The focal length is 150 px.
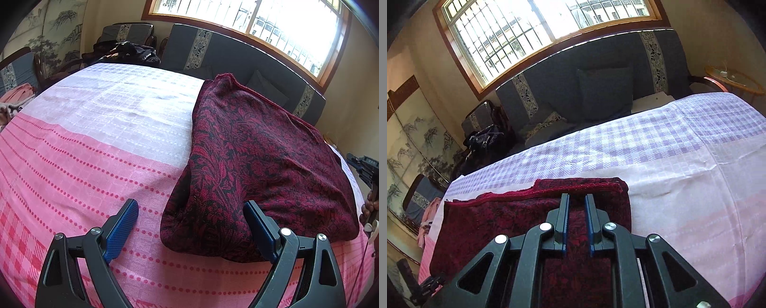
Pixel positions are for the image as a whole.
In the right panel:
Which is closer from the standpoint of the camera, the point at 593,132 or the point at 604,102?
the point at 593,132

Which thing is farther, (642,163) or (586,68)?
(586,68)

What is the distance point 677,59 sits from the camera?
0.641m

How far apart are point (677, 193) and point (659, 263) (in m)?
0.150

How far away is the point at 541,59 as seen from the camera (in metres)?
0.964

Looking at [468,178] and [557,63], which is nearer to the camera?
[468,178]

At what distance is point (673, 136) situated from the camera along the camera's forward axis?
220 millimetres

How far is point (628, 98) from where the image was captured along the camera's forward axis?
83.9 centimetres

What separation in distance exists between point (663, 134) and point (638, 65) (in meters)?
0.826

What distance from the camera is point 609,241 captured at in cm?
6.7

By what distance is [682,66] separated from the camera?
66.2cm

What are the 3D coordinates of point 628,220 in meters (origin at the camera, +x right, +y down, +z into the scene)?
(0.055, 0.062, 0.138)

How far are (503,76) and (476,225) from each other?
1364 millimetres

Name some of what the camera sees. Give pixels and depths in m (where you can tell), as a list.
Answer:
- barred window (519, 26)
- painted screen (418, 140)
- dark grey sofa (556, 75): 0.905 m
- grey cushion (605, 92): 0.836 m

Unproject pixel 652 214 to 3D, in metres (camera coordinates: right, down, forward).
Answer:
(0.096, 0.067, 0.155)

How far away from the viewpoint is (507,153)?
1.088 meters

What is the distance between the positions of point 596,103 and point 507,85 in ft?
2.520

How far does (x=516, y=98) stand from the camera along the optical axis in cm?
106.5
